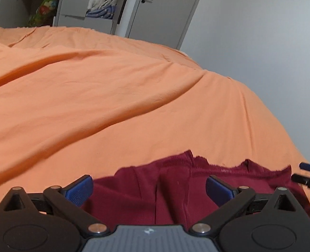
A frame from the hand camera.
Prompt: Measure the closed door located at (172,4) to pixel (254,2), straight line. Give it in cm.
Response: about 122.7 centimetres

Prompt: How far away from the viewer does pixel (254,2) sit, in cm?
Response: about 162.0 centimetres

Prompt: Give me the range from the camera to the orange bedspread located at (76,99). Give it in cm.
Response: about 29.5 centimetres

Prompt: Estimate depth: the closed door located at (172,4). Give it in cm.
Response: about 224.0 centimetres

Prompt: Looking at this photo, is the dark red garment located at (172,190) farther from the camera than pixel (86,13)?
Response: no

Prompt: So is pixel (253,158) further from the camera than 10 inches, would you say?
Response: yes

